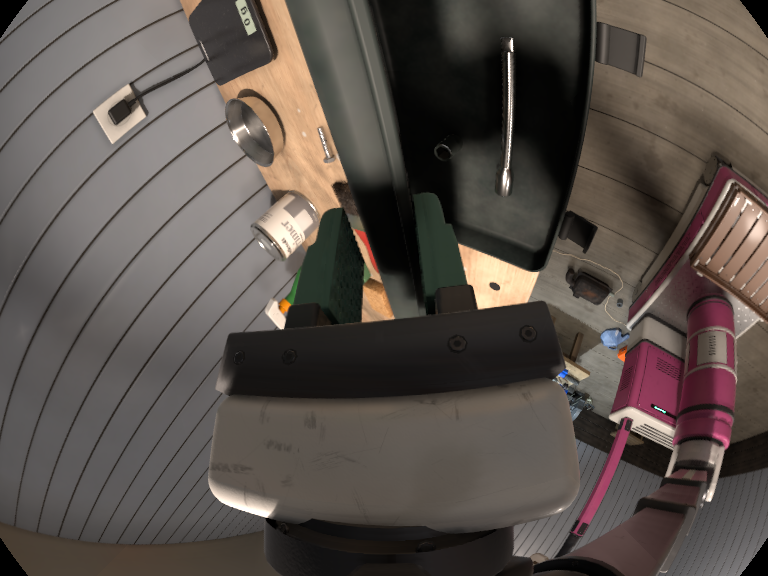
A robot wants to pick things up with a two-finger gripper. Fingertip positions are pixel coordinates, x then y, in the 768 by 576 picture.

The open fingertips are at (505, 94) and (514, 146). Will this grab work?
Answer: No

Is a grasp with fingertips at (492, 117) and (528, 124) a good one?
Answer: Yes

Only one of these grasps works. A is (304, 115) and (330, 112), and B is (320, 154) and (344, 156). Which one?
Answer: B

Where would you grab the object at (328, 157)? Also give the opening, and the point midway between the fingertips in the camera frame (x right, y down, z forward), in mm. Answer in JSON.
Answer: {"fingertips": [[317, 149], [342, 151]], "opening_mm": 60, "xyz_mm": [-81, -205, 369]}

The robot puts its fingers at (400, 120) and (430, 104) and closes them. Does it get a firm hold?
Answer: No

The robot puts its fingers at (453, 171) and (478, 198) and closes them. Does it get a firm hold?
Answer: No

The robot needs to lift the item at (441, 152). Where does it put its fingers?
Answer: [[439, 129], [466, 158]]

